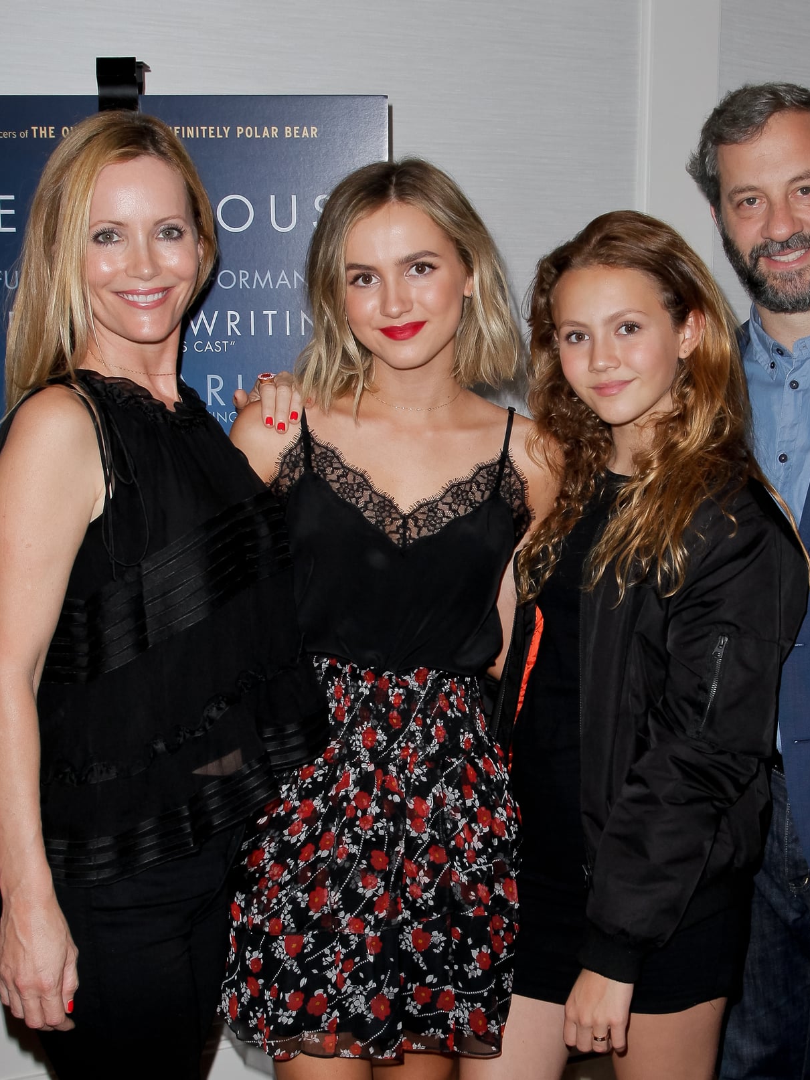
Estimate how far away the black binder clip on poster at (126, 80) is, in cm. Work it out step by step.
Edges: (96, 69), (150, 69)
True size ≈ 10.4 cm
Apparent size = 150 - 96 = 54 px
Focal length ≈ 1110 px
Distance = focal length * true size / apparent size = 1110 * 10.4 / 54 = 213.8 cm
